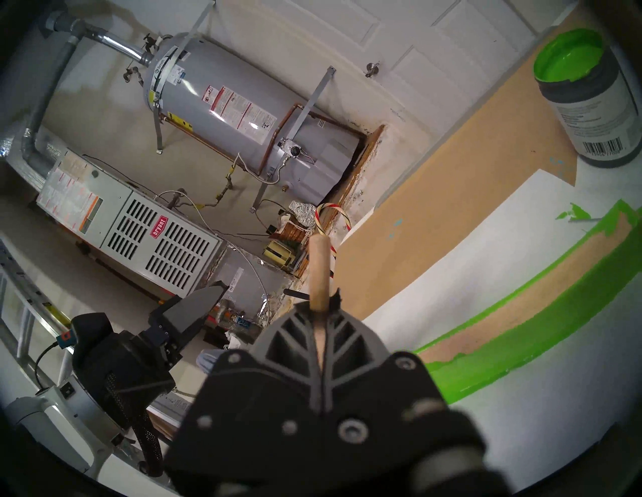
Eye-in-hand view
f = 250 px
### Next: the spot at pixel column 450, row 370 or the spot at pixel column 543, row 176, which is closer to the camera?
The spot at pixel column 450, row 370.

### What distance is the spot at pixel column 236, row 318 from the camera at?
139.0cm.

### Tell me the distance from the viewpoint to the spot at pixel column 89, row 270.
136.9cm.

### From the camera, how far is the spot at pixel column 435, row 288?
22.1cm.

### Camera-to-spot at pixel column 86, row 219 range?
104.4cm.

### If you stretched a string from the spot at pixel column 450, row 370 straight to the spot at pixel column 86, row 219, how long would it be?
155.4cm.

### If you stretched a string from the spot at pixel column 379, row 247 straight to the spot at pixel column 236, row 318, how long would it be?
125.6cm.

